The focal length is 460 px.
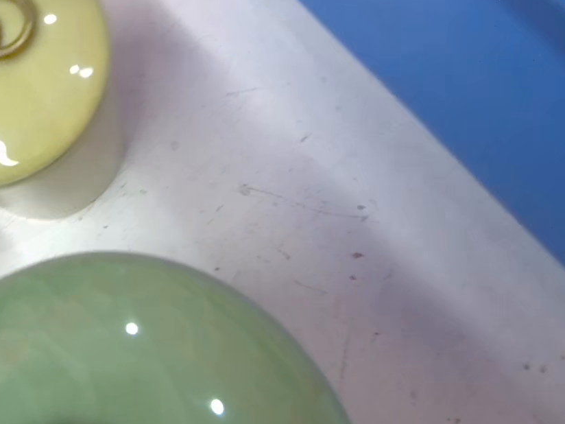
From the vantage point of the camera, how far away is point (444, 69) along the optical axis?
20.5 centimetres

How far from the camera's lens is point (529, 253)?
0.833 feet

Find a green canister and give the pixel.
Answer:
(121, 396)

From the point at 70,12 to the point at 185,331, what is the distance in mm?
106

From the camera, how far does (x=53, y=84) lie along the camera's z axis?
121 mm

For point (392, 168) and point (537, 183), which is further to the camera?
point (392, 168)

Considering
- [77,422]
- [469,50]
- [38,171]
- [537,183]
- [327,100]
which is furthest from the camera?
[327,100]

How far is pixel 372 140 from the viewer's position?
245 mm

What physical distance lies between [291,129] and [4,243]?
148 millimetres

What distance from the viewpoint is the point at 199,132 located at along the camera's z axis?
0.736 ft

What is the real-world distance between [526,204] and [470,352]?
0.062 m

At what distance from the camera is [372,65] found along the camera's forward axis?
0.788 ft

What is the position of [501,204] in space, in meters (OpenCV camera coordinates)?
(0.090, -0.004, 0.254)

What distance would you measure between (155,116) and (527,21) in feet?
0.459

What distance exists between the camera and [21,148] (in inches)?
4.64

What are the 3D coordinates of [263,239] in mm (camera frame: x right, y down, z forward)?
(-10, 12, 225)

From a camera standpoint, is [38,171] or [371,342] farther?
[371,342]

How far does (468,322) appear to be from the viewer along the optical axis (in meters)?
0.242
